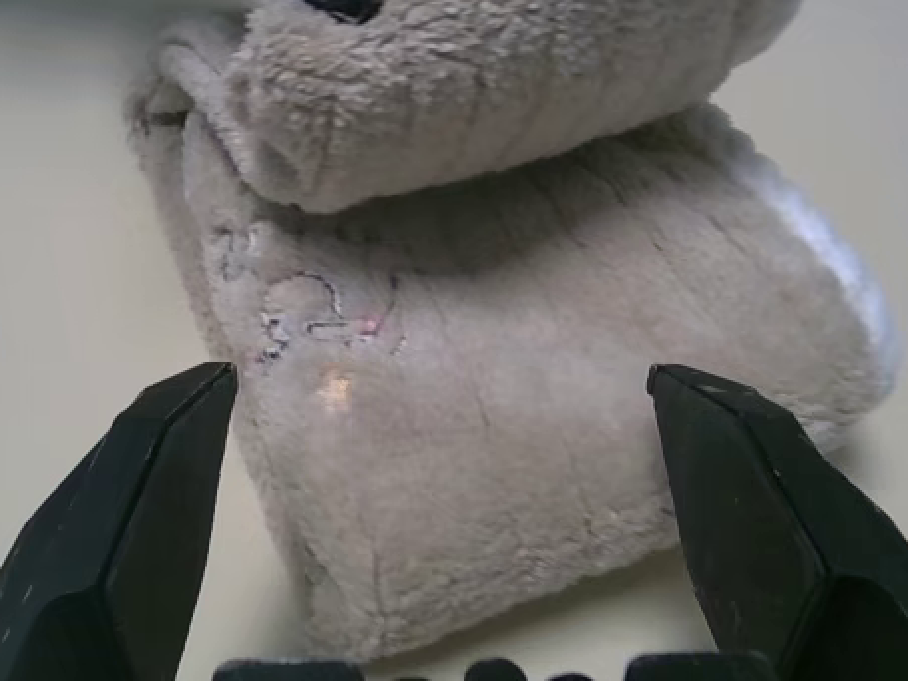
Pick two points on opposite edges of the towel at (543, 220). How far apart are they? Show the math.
Real span ≈ 13.5 cm
Opposite edges: (207, 338), (750, 149)
Span in pixels = √((750 − 207)² + (338 − 149)²) = 575 px
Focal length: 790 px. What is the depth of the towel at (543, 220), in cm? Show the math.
Distance = focal length × real span ÷ span in pixels = 790 × 13.5 ÷ 575 = 18.5 cm
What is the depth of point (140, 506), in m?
0.086
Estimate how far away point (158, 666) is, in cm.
8.8
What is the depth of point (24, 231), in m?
0.208
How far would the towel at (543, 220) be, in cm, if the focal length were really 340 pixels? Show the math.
Distance = focal length × real span ÷ span in pixels = 340 × 13.5 ÷ 575 = 8.0 cm
